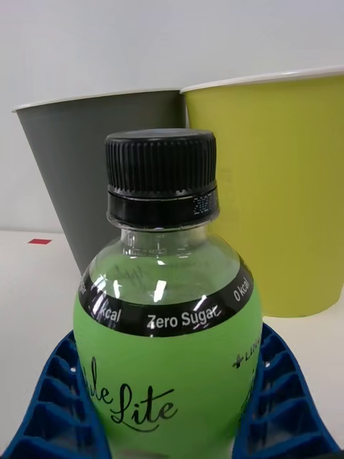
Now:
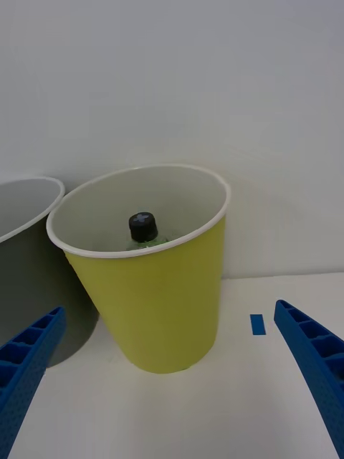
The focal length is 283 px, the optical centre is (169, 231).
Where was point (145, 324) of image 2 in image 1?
[281, 218]
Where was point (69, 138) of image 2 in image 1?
[196, 52]
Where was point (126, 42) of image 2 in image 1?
out of view
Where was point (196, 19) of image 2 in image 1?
out of view
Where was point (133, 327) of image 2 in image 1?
[263, 223]
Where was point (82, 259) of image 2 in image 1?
[235, 93]
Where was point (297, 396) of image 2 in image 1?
out of view
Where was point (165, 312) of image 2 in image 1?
[315, 199]
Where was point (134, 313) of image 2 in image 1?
[274, 194]
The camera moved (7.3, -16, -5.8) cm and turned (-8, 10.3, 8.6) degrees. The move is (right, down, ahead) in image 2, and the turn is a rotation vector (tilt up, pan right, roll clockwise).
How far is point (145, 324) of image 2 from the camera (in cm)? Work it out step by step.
Same point in image 1: (281, 218)
Lens distortion: small
Without the rotation = (281, 218) rotated by (8, -10.3, -8.6) degrees = (221, 167)
Parallax in y = 167 - 324 = -157 px
Pixels from centre = 167 - 231 = -64 px
Depth = (focal length * move down - pixels from centre * move ahead) / parallax = (283 * (-16) - (-64) * (-5.8)) / (-157) = (-4528 - 371.2) / (-157) = -4899.2 / (-157) = 31.2 cm
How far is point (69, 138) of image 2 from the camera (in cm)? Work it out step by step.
Same point in image 1: (196, 52)
Lens distortion: small
Without the rotation = (196, 52) rotated by (8, -10.3, -8.6) degrees = (112, -9)
Parallax in y = -9 - 138 = -147 px
Pixels from centre = -9 - 231 = -240 px
Depth = (focal length * move down - pixels from centre * move ahead) / parallax = (283 * (-16) - (-240) * (-5.8)) / (-147) = (-4528 - 1392) / (-147) = -5920 / (-147) = 40.3 cm
